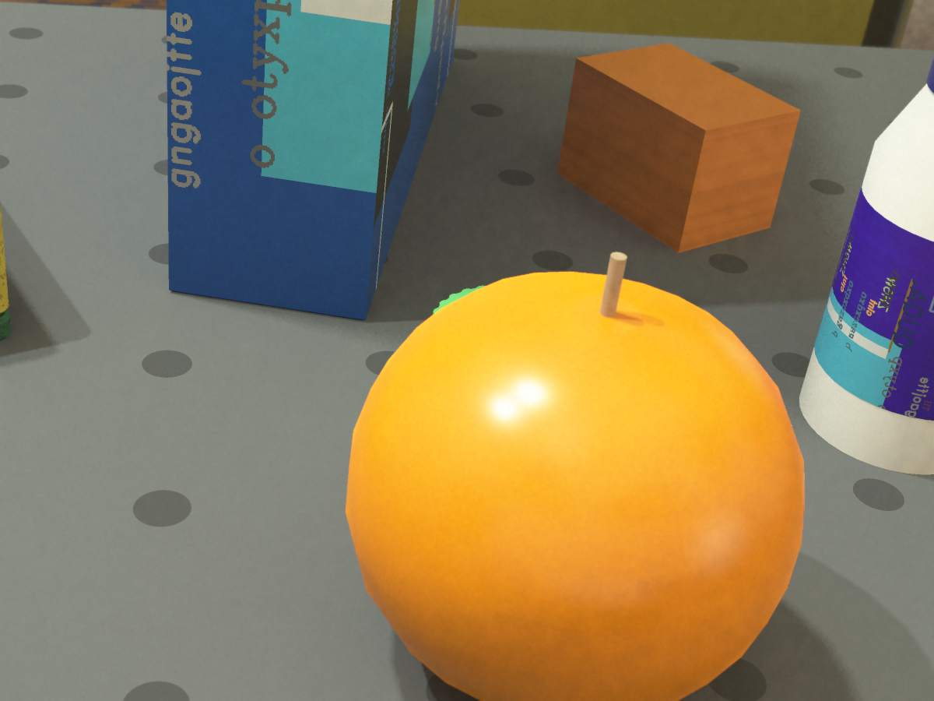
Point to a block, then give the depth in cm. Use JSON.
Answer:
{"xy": [675, 144], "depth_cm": 37.4}

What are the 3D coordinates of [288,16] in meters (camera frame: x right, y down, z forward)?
(-0.039, -0.073, 0.294)

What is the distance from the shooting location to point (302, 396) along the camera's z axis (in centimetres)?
30.4

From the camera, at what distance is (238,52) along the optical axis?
0.300m

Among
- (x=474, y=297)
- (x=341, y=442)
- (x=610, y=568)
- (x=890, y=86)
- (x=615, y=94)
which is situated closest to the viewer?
(x=610, y=568)

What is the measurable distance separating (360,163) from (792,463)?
0.455ft

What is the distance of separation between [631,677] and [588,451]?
1.41 inches

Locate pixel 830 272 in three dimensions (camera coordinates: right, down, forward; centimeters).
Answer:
(10.4, -2.2, 38.4)

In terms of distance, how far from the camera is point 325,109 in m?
0.304

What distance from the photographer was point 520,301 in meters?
0.214

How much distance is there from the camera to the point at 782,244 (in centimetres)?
39.5

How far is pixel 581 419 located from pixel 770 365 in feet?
0.509

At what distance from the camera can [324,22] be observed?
0.964ft

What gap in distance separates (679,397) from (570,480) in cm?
2.2

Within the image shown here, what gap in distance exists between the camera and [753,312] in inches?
14.15

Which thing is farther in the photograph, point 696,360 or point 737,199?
point 737,199

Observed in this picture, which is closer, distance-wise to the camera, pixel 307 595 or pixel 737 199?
pixel 307 595

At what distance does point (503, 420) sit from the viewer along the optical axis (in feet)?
0.644
